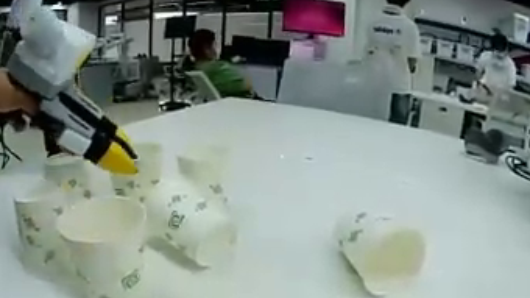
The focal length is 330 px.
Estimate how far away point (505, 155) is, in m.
0.833
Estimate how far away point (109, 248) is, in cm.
21.7
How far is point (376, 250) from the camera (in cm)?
27.1
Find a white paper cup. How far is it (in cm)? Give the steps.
Position in the image: (204, 163)
Endpoints: (181, 173), (223, 174)
Apparent size = √((223 - 181)² + (174 - 173)²) = 42 px
Actual size ≈ 4.9 cm
Depth = focal length · actual size / apparent size = 330 · 4.9 / 42 = 38.5 cm
